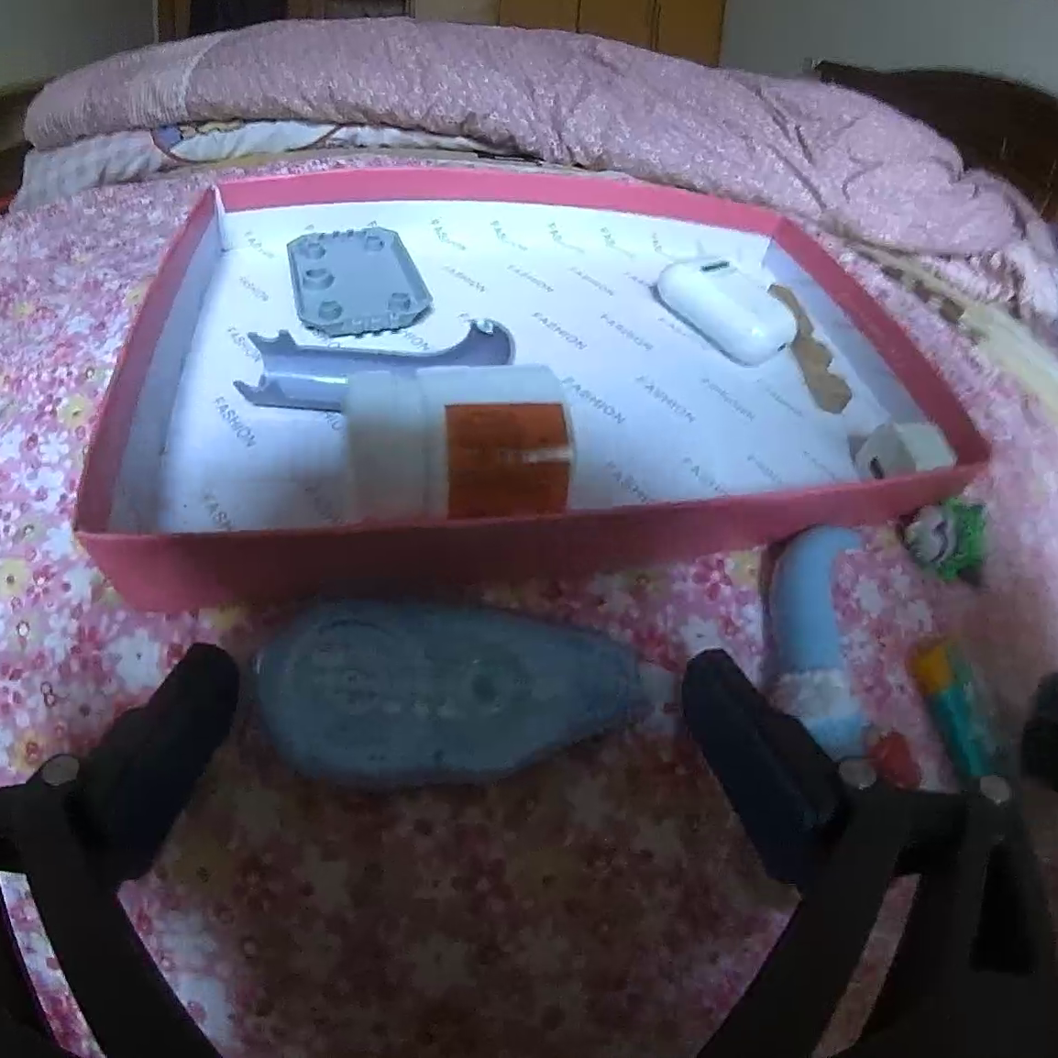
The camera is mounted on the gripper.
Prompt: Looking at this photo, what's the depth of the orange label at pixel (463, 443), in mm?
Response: It's roughly 101 mm from the lens.

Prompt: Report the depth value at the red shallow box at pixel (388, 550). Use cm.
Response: Estimated at 10.2 cm.

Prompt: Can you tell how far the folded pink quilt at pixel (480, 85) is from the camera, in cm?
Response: Close to 56.5 cm.

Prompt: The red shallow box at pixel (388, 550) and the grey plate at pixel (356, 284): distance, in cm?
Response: roughly 12.2 cm

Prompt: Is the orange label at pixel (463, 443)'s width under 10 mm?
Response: no

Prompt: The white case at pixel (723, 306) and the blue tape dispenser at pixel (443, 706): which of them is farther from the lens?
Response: The white case lies farther out.

